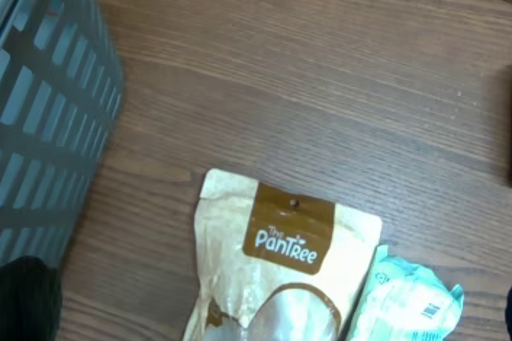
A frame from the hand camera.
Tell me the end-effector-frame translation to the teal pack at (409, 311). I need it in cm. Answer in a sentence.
Shift 10.3 cm to the right, 22.9 cm down and 19.7 cm forward.
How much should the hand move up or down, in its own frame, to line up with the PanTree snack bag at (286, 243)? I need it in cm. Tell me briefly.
Move the gripper 17.7 cm down.
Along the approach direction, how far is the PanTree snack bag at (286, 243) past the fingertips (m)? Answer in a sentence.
In the gripper's forward direction, the gap from the tips to the PanTree snack bag at (286, 243) measures 0.217 m.
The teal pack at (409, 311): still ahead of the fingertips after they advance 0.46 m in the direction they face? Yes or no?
no
